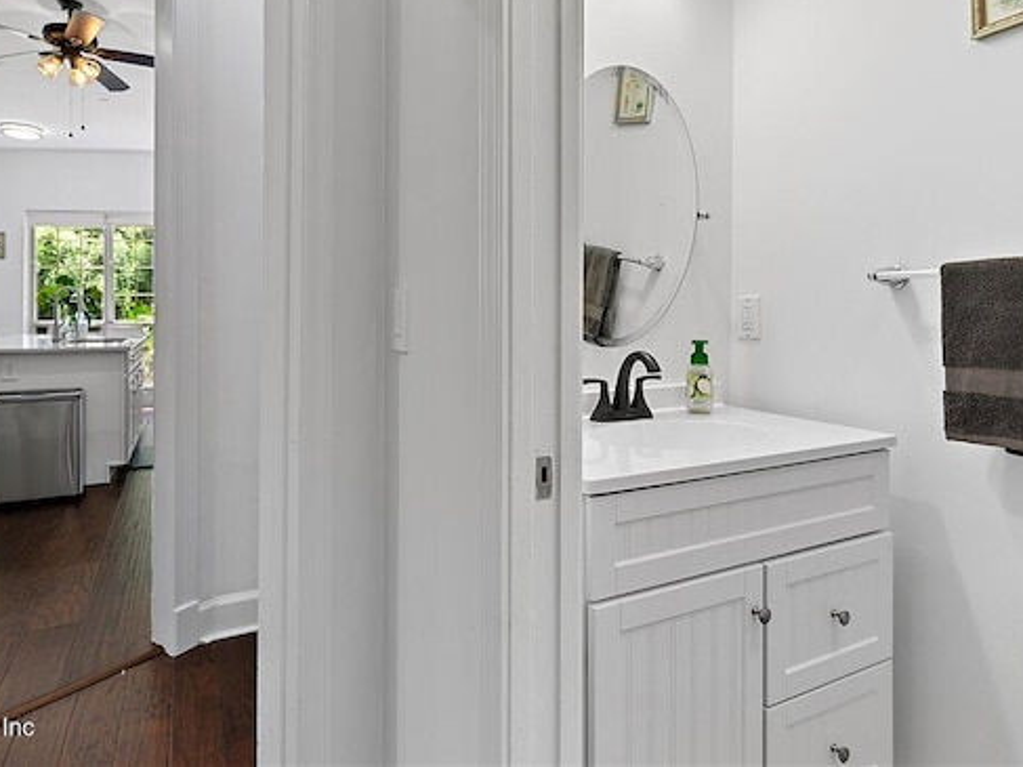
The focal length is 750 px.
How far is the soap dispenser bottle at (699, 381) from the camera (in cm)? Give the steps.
Opposite edges: (699, 339), (699, 414)
True size ≈ 19.8 cm
Size in pixels = 414 − 339 = 75 px
Distance from the camera = focal length × true size ÷ size in pixels = 750 × 19.8 ÷ 75 = 198.0 cm
